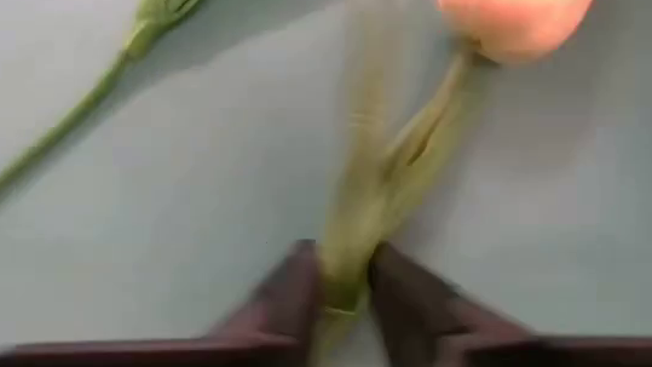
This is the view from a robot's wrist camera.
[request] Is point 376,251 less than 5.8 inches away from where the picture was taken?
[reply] yes
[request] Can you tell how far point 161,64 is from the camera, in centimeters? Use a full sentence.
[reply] From the viewpoint of this photo, point 161,64 is 11.3 centimeters away.
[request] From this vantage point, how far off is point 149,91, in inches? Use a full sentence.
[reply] From the lens, point 149,91 is about 4.4 inches away.
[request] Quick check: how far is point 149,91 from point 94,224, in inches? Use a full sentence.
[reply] The distance of point 149,91 from point 94,224 is about 1.6 inches.
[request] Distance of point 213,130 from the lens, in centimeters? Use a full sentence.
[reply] Point 213,130 has a depth from the camera of 11.2 centimeters.
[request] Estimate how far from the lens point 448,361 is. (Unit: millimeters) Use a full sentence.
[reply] The estimated depth of point 448,361 from the camera is 61 millimeters.
